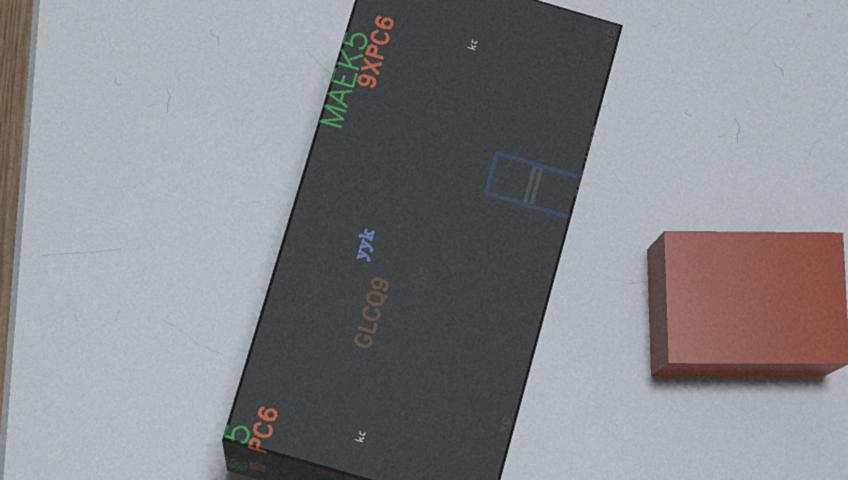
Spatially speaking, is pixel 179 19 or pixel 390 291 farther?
pixel 179 19

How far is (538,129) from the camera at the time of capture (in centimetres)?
47.4

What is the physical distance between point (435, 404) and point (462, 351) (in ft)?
0.04

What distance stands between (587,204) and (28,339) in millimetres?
156

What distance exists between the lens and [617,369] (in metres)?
0.54

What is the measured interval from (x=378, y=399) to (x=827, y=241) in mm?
142

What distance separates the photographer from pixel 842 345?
1.720 ft

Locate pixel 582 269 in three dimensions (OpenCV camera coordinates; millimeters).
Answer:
(43, 8, 548)

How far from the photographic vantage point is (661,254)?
53.0 centimetres

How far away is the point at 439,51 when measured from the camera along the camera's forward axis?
475mm

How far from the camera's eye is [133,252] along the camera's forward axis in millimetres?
539

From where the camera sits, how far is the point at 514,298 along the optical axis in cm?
46.5

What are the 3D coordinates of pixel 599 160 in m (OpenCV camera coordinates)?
(0.049, -0.022, 0.554)

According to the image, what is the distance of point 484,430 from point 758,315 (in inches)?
4.01

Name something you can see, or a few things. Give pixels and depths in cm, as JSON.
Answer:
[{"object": "block", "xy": [747, 303], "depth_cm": 52.4}]

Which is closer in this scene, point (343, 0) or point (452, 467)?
point (452, 467)

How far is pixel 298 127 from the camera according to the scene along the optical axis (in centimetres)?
55.0

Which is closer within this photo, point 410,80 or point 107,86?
point 410,80
